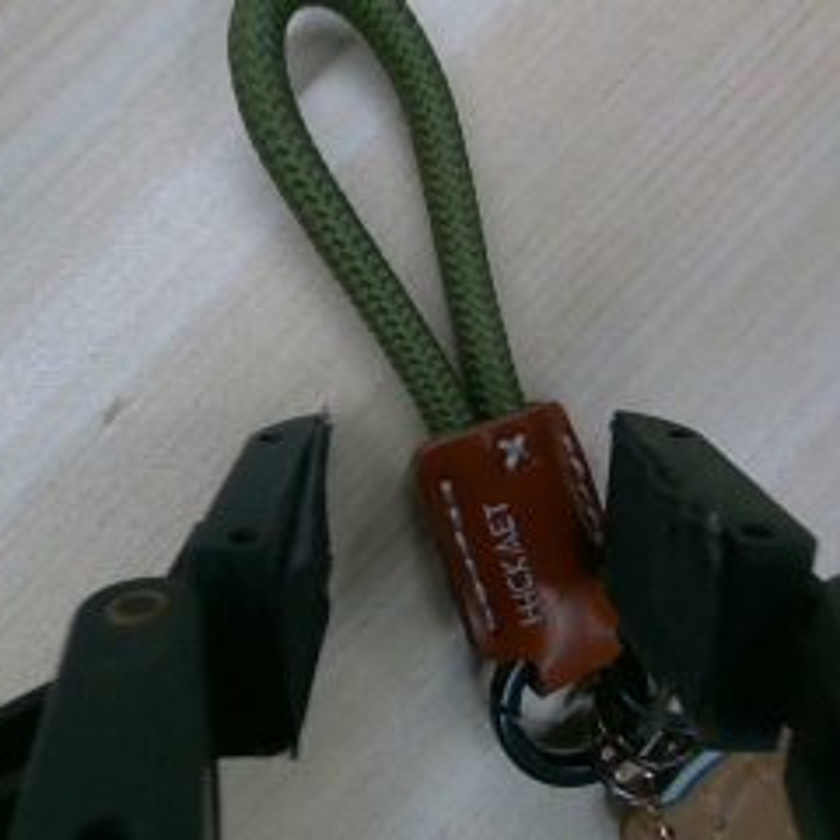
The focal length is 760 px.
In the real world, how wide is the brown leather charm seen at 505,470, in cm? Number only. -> 2.1
